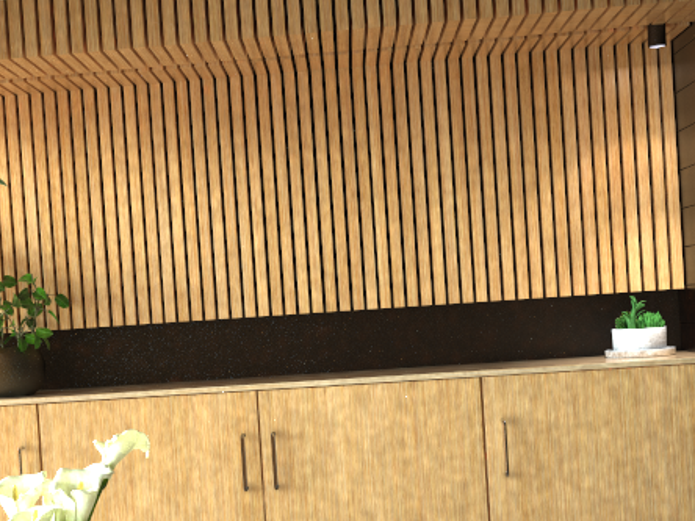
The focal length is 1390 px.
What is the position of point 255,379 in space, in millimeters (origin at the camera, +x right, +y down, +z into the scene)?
(-539, 701, 8147)

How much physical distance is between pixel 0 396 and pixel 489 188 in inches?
121

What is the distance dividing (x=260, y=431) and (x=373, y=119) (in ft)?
6.50

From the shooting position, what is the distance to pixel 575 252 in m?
8.24

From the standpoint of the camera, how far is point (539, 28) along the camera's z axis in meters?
7.56

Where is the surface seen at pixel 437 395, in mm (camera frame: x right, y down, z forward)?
(487, 735, 7609)

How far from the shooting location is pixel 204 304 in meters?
8.43

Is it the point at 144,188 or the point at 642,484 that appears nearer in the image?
the point at 642,484

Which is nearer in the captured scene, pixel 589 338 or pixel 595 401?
pixel 595 401

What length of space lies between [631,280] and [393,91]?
1790 millimetres

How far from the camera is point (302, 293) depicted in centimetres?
824

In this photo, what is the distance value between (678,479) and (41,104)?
167 inches

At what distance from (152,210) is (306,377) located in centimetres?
137

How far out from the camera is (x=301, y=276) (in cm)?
824

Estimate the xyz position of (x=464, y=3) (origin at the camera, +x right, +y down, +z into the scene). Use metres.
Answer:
(0.57, -1.28, 7.14)

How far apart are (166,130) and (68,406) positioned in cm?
178

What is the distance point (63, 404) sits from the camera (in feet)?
25.0

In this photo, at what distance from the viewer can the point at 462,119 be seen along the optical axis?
27.8 feet

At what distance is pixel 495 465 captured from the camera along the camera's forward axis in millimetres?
7600

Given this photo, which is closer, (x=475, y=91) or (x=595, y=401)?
(x=595, y=401)

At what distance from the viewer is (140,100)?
8.27 m

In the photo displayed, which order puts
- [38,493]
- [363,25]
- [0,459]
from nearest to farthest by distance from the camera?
1. [38,493]
2. [363,25]
3. [0,459]

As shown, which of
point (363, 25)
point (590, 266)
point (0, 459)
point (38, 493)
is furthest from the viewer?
point (590, 266)
